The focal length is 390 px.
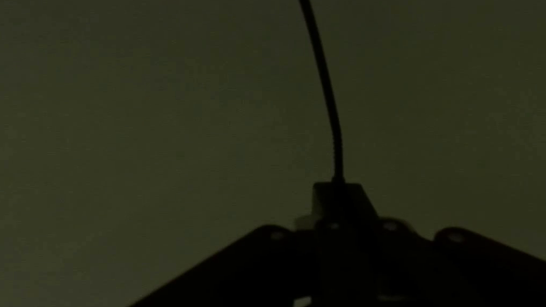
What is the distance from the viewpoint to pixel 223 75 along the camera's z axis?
0.187 m

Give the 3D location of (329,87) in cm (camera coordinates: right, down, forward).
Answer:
(2.6, -3.1, 18.3)

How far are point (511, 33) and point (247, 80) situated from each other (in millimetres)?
114

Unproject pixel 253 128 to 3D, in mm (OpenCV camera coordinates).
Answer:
(-10, -12, 198)

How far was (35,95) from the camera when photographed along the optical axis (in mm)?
203

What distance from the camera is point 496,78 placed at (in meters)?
0.173

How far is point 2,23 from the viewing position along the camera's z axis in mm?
188

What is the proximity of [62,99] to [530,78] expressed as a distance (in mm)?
221

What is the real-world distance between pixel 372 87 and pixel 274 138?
5.3cm

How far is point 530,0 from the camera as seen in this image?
0.519ft

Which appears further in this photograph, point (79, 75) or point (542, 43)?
point (79, 75)

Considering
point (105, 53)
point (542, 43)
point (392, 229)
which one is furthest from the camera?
point (105, 53)

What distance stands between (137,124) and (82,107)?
0.095 ft

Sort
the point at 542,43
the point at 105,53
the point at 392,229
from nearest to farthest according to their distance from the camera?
1. the point at 392,229
2. the point at 542,43
3. the point at 105,53

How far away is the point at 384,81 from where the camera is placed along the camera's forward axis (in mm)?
179

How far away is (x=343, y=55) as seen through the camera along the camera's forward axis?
176mm

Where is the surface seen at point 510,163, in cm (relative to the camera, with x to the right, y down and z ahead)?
(11.5, 0.5, 19.1)

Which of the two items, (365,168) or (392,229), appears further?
(365,168)

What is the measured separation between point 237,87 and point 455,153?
0.110 metres

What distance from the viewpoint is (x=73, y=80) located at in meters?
0.197

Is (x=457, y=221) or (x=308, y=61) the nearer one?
(x=308, y=61)

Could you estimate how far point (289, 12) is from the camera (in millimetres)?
170
